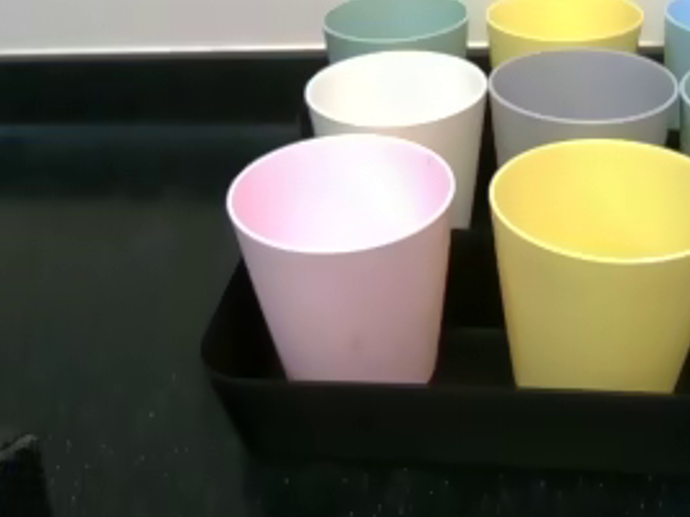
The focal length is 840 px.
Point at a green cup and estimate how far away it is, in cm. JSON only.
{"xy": [408, 9], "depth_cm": 43.8}
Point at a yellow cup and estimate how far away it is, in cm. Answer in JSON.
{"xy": [614, 212], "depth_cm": 29.3}
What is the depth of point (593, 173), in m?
0.288
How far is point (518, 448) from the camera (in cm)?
27.2
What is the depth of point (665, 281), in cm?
23.4
